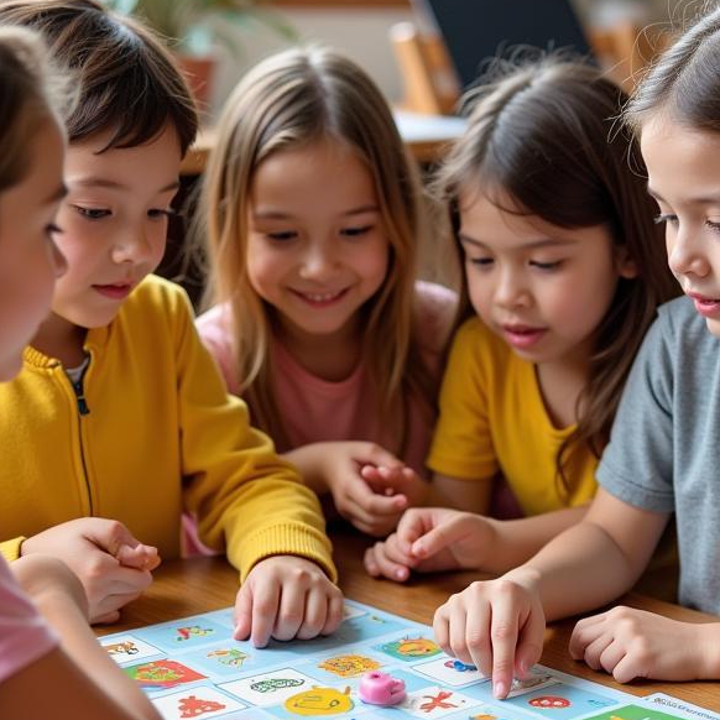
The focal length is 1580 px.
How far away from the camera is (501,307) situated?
1642 millimetres

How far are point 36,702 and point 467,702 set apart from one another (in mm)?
352

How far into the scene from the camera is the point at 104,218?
1456 millimetres

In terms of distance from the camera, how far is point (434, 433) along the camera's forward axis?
1.79 m

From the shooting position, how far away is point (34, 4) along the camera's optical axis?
1.46 meters

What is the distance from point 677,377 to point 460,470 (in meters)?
0.34

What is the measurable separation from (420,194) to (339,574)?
530 mm

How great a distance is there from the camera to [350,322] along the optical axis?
1.88 metres

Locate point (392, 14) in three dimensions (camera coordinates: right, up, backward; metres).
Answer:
(0.08, 0.85, -3.87)

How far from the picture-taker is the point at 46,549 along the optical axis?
4.23 feet

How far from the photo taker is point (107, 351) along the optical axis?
1533mm

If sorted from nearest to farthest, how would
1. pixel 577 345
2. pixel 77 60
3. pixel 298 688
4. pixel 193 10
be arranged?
pixel 298 688 → pixel 77 60 → pixel 577 345 → pixel 193 10

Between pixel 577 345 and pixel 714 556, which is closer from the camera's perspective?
pixel 714 556

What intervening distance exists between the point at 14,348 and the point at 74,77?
20.9 inches

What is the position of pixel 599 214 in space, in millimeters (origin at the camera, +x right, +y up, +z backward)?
(251, 153, -1651)

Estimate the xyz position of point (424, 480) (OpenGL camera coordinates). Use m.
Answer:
(0.07, -0.14, -1.77)

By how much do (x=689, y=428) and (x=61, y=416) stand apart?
58 cm

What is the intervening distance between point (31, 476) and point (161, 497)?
0.16m

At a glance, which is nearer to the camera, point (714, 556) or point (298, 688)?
point (298, 688)

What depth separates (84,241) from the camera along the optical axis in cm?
144

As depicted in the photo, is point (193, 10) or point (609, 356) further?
point (193, 10)

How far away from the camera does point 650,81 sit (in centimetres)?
136

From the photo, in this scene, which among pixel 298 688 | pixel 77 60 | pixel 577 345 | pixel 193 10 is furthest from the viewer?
pixel 193 10
